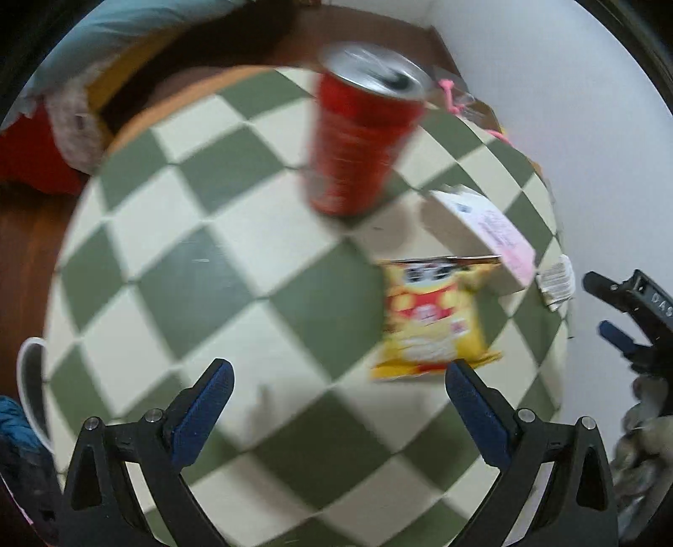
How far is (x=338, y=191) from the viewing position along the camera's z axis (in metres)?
0.157

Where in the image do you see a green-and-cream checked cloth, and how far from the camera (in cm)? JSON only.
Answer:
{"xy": [201, 269], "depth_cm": 16.6}

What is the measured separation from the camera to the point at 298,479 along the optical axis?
0.146 m

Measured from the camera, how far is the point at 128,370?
0.450ft

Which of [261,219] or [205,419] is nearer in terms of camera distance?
[205,419]

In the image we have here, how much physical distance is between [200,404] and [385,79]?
15.2 centimetres

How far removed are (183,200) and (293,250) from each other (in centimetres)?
10.4

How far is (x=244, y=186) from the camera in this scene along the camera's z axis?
0.185m

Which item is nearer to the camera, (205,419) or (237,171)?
(205,419)

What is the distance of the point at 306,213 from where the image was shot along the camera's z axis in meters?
0.190

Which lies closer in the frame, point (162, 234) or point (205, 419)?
point (205, 419)

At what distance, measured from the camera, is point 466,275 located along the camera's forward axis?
0.462ft

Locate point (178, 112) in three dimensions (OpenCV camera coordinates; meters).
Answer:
(-0.171, -0.184, 0.188)

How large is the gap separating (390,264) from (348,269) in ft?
0.100

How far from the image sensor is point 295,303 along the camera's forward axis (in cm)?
17.4

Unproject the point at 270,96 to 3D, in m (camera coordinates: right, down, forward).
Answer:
(-0.073, -0.199, 0.211)

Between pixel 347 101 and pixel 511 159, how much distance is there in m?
0.303

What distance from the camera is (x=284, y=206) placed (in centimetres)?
18.8
